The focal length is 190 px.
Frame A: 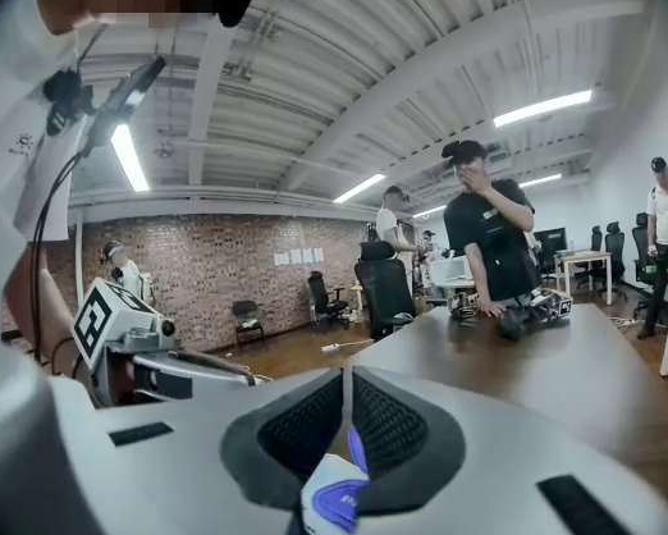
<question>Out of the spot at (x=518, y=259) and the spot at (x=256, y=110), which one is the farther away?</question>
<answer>spot at (x=256, y=110)</answer>
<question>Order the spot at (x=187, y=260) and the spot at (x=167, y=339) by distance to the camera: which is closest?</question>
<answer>spot at (x=167, y=339)</answer>
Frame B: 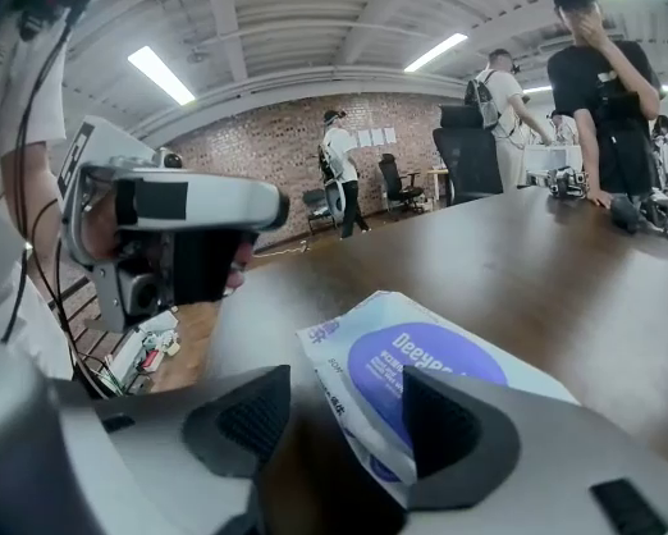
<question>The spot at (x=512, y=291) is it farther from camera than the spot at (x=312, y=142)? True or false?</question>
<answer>False.</answer>
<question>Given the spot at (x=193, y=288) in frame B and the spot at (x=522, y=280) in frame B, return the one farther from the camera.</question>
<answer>spot at (x=522, y=280) in frame B</answer>
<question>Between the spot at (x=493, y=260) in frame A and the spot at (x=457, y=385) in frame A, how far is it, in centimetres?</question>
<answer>70.3</answer>
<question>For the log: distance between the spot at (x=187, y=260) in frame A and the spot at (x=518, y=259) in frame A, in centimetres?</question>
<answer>389.8</answer>
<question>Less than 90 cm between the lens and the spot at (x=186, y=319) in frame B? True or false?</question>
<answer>False.</answer>
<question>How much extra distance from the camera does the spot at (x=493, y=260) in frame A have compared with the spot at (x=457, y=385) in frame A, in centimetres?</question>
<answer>41.9</answer>
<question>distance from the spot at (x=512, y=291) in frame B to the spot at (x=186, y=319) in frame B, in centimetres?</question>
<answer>271.3</answer>
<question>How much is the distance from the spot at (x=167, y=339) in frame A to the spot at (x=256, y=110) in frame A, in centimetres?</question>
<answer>263.3</answer>
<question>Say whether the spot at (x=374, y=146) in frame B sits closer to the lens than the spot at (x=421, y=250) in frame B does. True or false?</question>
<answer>False.</answer>
